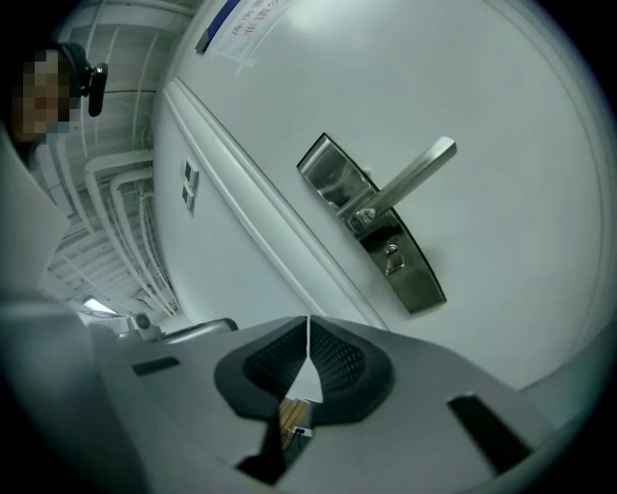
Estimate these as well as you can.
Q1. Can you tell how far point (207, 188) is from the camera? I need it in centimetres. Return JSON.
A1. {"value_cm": 37.0}

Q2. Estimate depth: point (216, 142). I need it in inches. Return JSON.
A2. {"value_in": 10.9}

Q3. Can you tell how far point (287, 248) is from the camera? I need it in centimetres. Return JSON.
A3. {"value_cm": 28.5}

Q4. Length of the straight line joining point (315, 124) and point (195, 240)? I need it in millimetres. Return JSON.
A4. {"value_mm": 665}

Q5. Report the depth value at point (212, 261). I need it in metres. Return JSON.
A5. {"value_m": 0.534}

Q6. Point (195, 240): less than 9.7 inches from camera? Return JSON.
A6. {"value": false}

